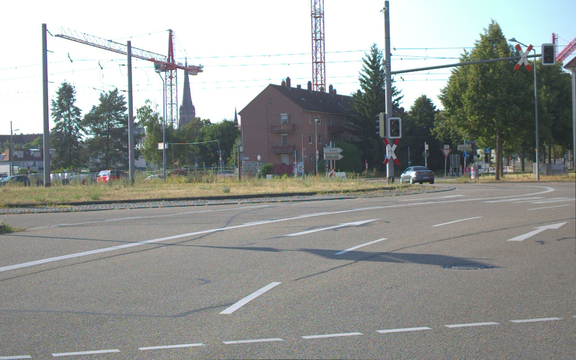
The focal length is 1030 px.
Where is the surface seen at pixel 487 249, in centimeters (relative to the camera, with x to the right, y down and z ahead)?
(332, 120, 1696)

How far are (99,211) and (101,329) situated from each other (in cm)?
1976

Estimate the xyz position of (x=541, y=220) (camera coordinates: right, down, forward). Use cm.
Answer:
(574, 99, 2307)

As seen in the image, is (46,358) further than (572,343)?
No

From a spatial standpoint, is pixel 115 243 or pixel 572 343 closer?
pixel 572 343

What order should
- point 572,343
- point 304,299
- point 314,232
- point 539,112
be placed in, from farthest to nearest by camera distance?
point 539,112 → point 314,232 → point 304,299 → point 572,343

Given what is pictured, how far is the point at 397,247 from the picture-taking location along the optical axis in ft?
57.5

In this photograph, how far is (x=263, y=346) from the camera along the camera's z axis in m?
8.43

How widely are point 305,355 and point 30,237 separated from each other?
12.9 m

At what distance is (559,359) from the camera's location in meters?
7.90

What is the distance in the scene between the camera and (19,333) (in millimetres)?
9146

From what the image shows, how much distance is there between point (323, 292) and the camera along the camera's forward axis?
39.0 ft

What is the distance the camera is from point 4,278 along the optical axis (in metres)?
13.5

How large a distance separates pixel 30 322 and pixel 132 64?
52.2 meters

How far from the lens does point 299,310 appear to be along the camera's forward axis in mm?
10491

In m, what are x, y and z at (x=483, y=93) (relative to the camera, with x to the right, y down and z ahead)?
(14.83, -6.18, 77.33)

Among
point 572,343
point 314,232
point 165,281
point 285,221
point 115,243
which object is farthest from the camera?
point 285,221

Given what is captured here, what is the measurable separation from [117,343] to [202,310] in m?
1.96

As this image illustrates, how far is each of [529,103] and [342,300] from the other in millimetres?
68114

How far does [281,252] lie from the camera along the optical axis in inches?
662

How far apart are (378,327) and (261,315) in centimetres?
127

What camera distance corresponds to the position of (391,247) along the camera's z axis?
57.4ft

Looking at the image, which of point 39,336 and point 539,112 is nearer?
point 39,336
